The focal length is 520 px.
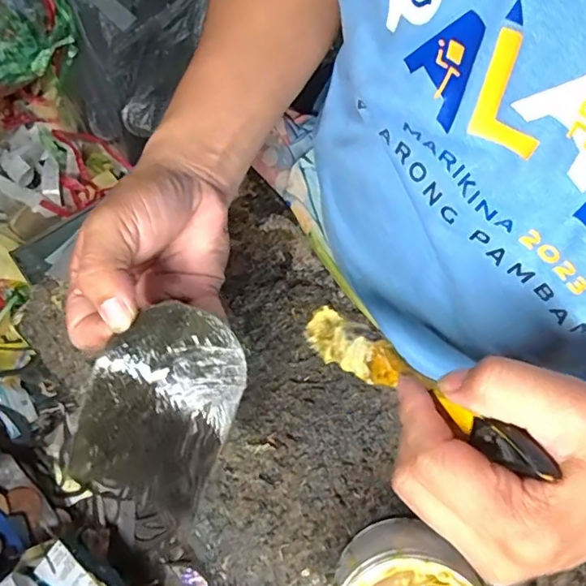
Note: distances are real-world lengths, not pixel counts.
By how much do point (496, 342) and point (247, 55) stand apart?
233mm

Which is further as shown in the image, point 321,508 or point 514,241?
point 321,508

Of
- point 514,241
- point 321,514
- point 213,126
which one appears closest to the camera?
point 514,241

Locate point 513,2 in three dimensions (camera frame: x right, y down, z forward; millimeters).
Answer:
(81, -107, 192)

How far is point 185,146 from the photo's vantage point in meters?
0.316

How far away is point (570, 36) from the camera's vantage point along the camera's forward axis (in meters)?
0.182

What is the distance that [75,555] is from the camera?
745 millimetres

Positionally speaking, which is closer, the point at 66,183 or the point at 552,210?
the point at 552,210

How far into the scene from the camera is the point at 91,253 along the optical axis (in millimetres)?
259

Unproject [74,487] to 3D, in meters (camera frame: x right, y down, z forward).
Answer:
(-0.365, 0.324, 0.871)

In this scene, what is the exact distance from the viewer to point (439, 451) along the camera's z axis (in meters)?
0.215

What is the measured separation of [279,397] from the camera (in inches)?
16.59

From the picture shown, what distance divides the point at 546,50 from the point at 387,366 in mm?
156

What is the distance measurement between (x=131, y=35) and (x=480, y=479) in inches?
31.77

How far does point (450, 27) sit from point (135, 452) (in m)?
0.254

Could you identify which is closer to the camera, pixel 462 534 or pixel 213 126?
pixel 462 534

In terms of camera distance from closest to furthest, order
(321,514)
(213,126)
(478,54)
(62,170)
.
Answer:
(478,54) < (213,126) < (321,514) < (62,170)

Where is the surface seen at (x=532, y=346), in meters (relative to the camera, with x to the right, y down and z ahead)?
(0.130, 0.029, 0.283)

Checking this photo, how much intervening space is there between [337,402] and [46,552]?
57.8 centimetres

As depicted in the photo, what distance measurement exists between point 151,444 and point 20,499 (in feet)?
2.114

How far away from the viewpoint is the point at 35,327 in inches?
17.87

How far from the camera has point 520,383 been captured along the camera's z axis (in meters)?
0.205

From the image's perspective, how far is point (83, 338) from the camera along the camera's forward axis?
28.2 cm
